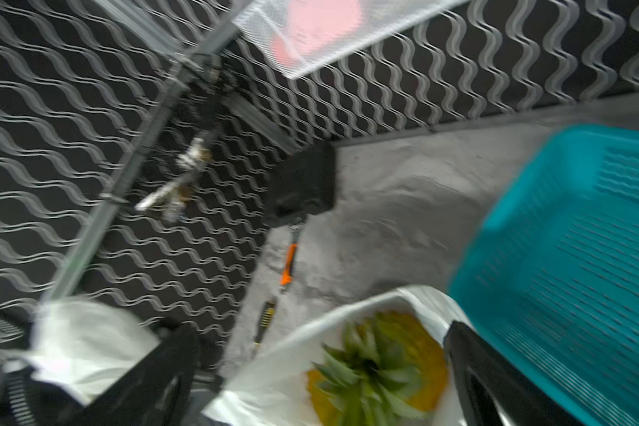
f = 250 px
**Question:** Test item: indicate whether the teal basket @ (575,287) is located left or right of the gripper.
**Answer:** right

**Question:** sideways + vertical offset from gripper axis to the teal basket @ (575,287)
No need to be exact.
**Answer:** right by 32 cm, then down by 16 cm

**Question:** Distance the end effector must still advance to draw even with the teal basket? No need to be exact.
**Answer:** roughly 18 cm

